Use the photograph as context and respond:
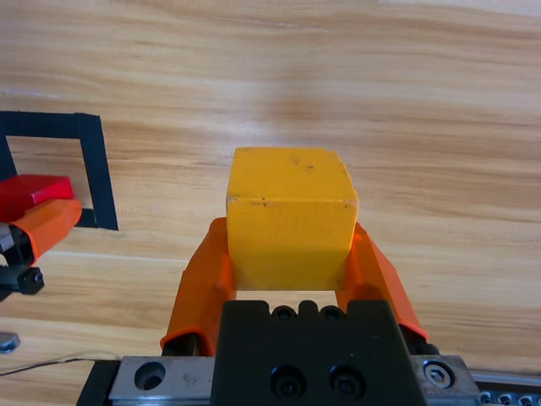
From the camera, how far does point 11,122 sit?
0.261m

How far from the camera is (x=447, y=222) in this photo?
0.917ft

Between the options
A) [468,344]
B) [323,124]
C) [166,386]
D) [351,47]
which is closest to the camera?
[166,386]

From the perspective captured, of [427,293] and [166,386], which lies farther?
[427,293]

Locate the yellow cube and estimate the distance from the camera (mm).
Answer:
[292, 212], 108 mm

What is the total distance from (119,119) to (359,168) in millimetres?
191

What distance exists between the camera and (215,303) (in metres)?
0.099

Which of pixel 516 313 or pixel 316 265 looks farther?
pixel 516 313

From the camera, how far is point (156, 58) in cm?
23.4

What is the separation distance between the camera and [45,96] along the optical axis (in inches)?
9.86

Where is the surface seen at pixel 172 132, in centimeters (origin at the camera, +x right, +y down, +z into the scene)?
(-7.6, -6.0, 25.7)

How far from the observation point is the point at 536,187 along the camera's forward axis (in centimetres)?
26.1

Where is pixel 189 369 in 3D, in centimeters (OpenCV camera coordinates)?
(-1.9, 3.7, 7.6)

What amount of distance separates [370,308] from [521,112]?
0.788 ft

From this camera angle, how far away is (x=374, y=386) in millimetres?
63

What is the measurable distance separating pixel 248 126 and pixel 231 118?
0.014m

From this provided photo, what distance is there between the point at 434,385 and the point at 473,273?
0.272m

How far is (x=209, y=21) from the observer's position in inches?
8.74
